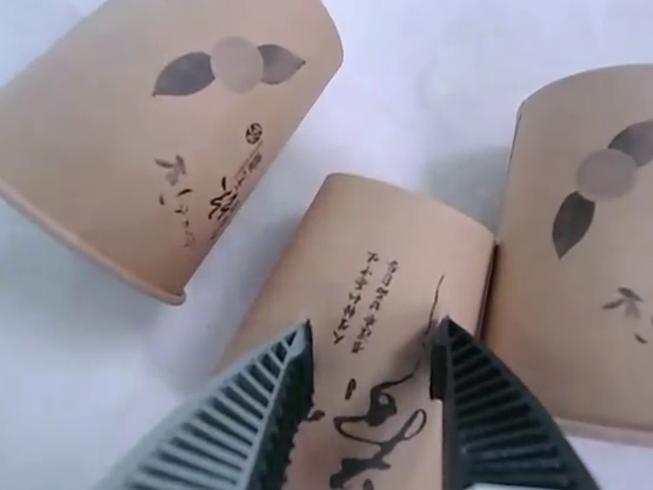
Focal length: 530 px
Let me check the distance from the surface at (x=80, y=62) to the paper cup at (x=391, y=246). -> 7.4 centimeters
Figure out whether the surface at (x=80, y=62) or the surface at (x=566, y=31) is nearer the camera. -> The surface at (x=80, y=62)
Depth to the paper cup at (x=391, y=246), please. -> 11.7 centimeters
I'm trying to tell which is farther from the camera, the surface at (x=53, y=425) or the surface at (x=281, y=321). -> The surface at (x=53, y=425)
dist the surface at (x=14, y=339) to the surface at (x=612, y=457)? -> 18.5 centimeters
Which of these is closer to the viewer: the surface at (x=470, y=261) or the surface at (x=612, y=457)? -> The surface at (x=470, y=261)
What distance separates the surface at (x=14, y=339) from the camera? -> 16.5 centimeters
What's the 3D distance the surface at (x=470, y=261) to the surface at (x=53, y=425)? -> 13.6 centimeters
